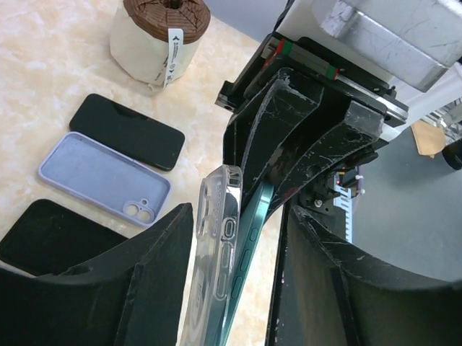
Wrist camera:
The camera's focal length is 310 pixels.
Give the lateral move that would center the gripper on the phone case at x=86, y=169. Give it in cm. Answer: With respect to the gripper tips, the lateral displacement of the phone case at x=86, y=169 is 19.0 centimetres to the left.
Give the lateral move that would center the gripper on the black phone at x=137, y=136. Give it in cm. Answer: With respect to the gripper tips, the lateral displacement of the black phone at x=137, y=136 is 14.1 centimetres to the left.
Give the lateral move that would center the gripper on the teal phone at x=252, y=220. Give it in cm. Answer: With respect to the gripper tips, the lateral displacement of the teal phone at x=252, y=220 is 0.9 centimetres to the right.
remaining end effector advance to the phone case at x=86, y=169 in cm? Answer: The phone case at x=86, y=169 lies ahead of the gripper tips, along the gripper axis, by 17.5 centimetres.
